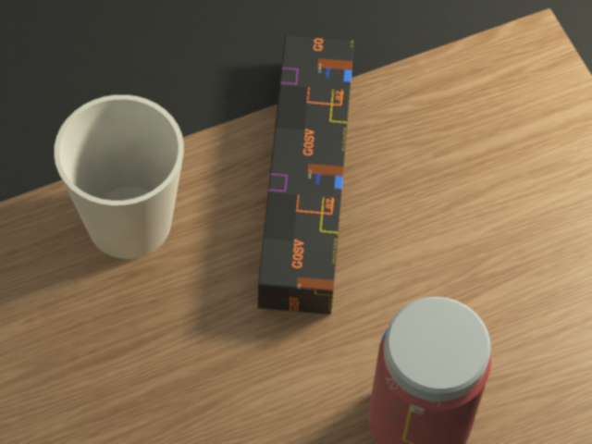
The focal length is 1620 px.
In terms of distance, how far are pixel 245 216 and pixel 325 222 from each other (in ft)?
0.21

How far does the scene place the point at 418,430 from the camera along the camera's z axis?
2.988 feet

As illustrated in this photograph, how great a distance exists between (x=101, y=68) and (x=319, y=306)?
0.23 metres

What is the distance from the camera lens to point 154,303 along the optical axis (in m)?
1.01

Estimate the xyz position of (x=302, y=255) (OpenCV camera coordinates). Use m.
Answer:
(0.004, 0.021, 0.994)

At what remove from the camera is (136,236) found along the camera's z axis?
3.261 feet

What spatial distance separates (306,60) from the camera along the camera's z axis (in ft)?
3.49

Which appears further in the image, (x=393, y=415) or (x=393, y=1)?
(x=393, y=1)

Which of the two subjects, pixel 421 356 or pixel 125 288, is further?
pixel 125 288

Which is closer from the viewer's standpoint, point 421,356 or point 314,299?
point 421,356

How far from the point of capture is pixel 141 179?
1.04 metres

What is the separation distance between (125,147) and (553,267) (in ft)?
0.93

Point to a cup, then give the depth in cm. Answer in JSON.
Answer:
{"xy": [122, 168], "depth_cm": 103.4}

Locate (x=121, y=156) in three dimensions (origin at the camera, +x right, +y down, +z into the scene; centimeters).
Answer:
(-11.0, -4.1, 102.4)

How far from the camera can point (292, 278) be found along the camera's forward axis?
0.99 meters

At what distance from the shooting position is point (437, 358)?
876mm

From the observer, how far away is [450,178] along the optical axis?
1063mm

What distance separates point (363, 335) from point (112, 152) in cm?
19.5
